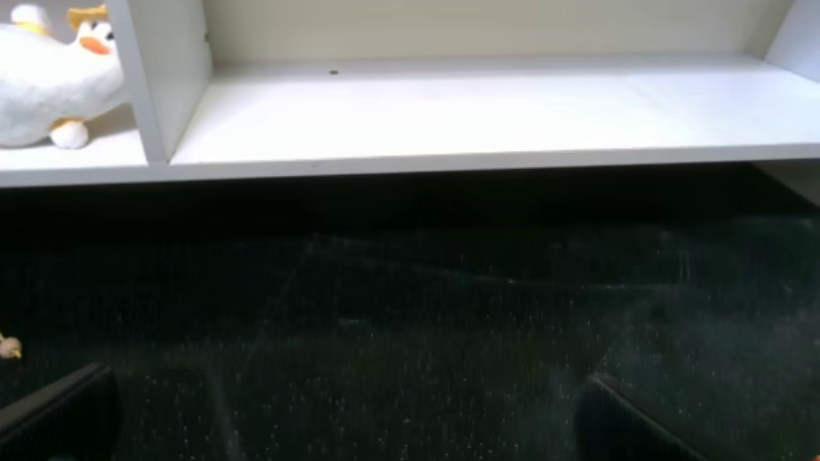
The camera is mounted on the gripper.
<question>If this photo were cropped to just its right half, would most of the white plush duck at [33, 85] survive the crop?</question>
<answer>no</answer>
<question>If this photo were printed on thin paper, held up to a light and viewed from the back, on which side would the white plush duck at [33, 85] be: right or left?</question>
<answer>right</answer>
